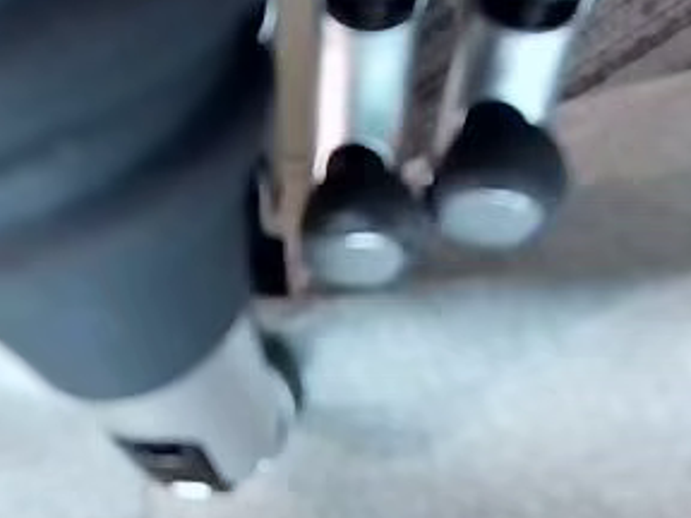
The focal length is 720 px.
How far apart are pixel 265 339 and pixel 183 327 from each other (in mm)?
50

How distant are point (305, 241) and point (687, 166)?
3.46 inches

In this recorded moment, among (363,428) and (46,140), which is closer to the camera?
(46,140)

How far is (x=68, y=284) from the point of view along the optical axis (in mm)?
61

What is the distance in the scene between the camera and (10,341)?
6.7cm

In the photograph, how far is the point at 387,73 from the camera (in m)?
0.108

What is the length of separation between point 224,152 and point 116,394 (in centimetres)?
3.0

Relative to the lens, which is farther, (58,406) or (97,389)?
(58,406)

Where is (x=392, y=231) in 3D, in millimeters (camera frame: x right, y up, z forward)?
(6, 4, 107)

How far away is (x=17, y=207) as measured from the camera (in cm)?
5.5

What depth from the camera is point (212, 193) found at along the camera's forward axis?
6.3 centimetres

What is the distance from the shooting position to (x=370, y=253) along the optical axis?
0.108 meters

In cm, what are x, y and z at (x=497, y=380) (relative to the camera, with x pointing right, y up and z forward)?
(2.3, -1.9, 11.6)

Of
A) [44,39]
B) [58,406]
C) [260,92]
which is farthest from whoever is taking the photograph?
[58,406]

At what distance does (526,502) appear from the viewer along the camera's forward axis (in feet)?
0.351

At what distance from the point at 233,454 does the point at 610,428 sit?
2.27 inches

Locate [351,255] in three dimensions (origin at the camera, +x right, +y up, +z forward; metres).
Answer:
(0.001, 0.001, 0.107)

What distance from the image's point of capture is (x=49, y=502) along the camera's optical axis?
0.100 metres

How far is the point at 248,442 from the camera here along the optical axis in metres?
0.093

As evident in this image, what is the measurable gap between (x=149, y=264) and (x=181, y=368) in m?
0.019

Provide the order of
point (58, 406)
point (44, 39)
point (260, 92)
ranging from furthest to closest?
point (58, 406) → point (260, 92) → point (44, 39)

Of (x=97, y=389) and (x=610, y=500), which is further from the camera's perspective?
(x=610, y=500)
